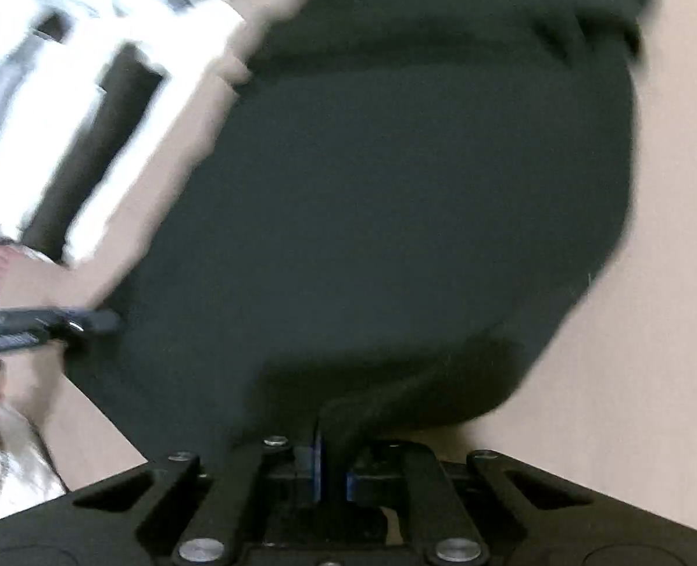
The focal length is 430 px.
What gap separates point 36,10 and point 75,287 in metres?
0.919

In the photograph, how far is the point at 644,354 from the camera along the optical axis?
0.525ft

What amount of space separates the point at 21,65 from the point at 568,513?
2.337 ft

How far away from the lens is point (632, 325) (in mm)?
168

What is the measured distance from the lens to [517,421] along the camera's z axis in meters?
0.177

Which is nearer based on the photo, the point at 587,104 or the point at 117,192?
the point at 587,104

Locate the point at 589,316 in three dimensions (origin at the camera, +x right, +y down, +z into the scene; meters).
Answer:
(0.113, 0.013, 0.180)

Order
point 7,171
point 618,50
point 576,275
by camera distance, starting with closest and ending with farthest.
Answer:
1. point 576,275
2. point 618,50
3. point 7,171

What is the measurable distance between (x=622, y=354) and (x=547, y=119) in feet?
0.427

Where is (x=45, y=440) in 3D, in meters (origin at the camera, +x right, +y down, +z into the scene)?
(-0.326, 0.163, 0.360)

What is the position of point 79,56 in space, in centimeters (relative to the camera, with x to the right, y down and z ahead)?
(-37.7, -33.9, 47.4)

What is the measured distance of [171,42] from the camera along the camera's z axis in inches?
24.34

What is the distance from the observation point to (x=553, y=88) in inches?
8.46

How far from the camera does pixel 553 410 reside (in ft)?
0.560

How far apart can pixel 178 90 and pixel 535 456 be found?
24.97 inches

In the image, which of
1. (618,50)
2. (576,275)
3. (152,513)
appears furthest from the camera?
(618,50)

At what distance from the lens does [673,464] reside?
0.434 ft

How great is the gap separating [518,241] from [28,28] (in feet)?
3.913

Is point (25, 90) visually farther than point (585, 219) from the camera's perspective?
Yes

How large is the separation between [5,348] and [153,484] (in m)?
0.293

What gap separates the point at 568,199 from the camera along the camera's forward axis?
188mm

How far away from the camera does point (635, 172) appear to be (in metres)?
0.192

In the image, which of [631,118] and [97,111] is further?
[97,111]
